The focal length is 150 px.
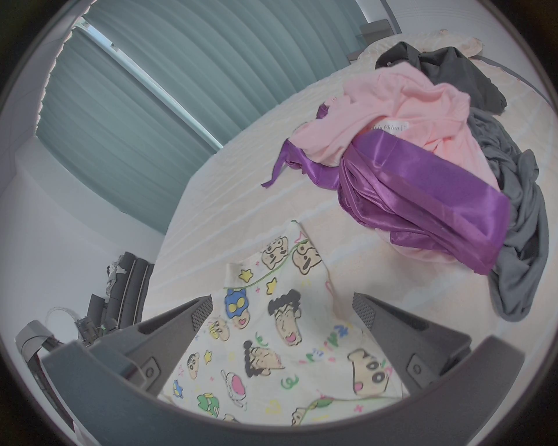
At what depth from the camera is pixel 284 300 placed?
0.164 m

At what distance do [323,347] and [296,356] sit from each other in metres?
0.030

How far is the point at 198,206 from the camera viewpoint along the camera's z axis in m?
0.548

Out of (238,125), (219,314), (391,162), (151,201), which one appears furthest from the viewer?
(151,201)

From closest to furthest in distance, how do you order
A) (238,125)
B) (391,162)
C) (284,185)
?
(391,162)
(284,185)
(238,125)

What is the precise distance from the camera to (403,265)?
0.117 meters

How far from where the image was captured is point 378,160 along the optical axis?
11.8 cm

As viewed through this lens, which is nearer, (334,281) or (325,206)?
(334,281)

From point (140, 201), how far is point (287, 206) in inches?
86.67

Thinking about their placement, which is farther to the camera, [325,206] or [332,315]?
[325,206]

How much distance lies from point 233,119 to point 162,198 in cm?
131.5

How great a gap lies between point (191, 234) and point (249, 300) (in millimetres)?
358

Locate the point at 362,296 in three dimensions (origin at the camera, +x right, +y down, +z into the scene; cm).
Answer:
(5.2, 4.5, 8.0)

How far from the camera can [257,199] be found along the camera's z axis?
0.317 metres

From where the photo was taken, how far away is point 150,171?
1.286 metres

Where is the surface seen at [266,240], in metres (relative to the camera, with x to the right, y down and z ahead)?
(-0.019, 0.027, 0.239)

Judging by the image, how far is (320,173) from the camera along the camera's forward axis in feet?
0.745

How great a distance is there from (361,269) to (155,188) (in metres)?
2.099

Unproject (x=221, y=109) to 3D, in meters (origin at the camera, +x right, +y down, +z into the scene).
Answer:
(-0.474, -0.945, 1.002)

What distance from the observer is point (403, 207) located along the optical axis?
10.5cm

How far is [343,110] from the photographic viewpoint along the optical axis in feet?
0.472

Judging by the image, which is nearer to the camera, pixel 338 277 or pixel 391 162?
pixel 391 162

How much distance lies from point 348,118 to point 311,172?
0.104m
